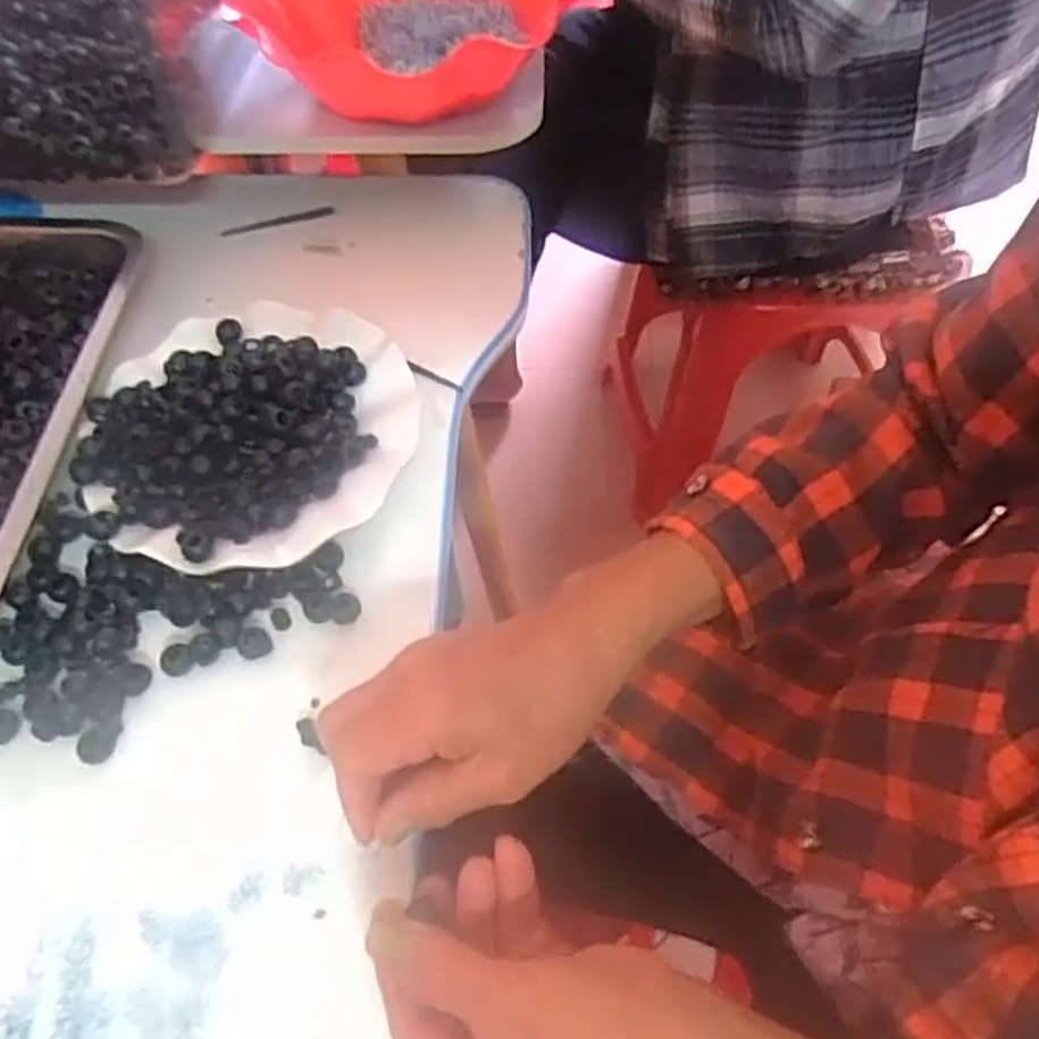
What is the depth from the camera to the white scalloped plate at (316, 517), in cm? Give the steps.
Edge pixels: (105, 393), (420, 395)
Physical size across the view: about 17.7 cm
Apparent size = sqrt((420 - 105)^2 + (395 - 393)^2) = 315 px
Focal length: about 870 px
Depth = focal length * physical size / apparent size = 870 * 17.7 / 315 = 48.9 cm
